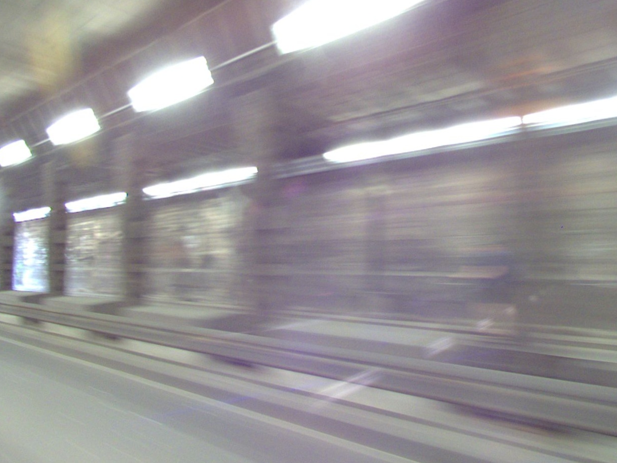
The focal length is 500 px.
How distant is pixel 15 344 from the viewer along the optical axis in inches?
392

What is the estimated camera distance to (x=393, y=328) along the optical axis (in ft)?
37.8

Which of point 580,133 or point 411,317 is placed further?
point 411,317

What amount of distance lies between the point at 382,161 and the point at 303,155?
291 centimetres

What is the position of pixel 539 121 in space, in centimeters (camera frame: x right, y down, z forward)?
(185, -86, 398)

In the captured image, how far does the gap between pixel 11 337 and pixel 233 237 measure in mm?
7609

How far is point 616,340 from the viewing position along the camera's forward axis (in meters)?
8.80

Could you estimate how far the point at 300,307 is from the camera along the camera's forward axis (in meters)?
14.3

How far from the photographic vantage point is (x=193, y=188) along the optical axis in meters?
17.8

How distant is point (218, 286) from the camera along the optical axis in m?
17.0

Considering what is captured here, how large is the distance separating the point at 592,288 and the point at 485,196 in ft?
9.21

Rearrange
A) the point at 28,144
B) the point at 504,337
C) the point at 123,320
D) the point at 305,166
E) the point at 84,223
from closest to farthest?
the point at 123,320 → the point at 504,337 → the point at 28,144 → the point at 305,166 → the point at 84,223

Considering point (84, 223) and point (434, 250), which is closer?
point (434, 250)

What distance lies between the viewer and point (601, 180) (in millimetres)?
9148

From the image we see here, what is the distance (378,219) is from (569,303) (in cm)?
493

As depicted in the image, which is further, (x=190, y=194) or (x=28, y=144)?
(x=190, y=194)

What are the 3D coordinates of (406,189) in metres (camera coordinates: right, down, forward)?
(2.40, -0.98, 12.19)

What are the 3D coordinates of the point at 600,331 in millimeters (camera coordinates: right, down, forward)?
(5399, 1798, 8998)

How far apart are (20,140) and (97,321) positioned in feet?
19.8

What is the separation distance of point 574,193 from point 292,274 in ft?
25.7

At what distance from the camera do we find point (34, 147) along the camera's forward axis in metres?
11.9

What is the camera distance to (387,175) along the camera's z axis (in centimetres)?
1259

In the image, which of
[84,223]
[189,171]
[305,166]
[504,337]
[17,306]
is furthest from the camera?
[84,223]
